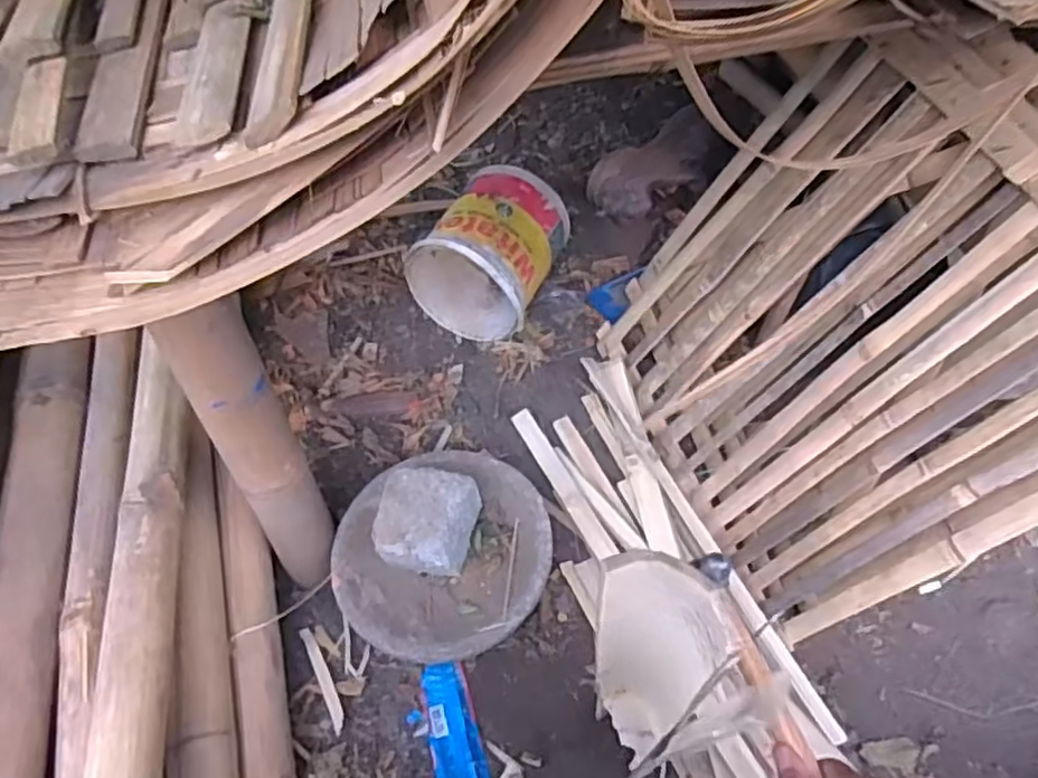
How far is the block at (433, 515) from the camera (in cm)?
86.0
